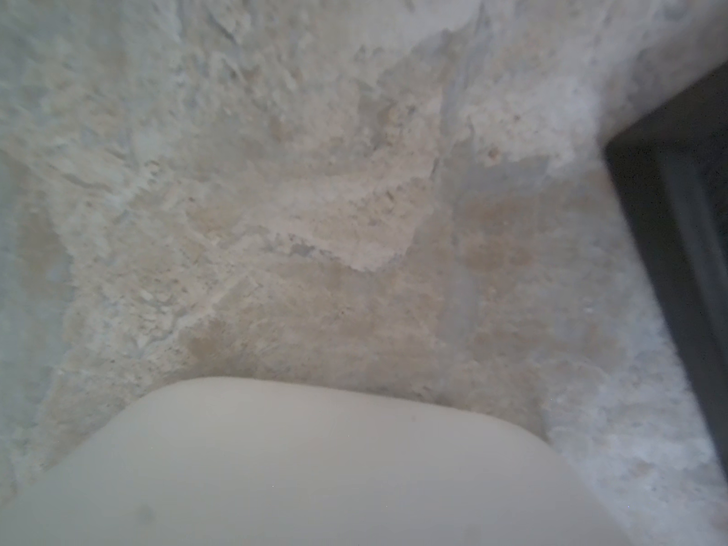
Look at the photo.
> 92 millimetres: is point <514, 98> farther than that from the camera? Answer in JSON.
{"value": false}
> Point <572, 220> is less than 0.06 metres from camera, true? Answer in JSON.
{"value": false}
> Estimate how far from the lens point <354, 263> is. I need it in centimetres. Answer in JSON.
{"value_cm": 8}
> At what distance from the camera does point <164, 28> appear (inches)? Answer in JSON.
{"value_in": 3}
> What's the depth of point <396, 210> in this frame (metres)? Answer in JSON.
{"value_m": 0.08}
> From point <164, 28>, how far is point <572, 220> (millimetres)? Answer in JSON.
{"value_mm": 101}
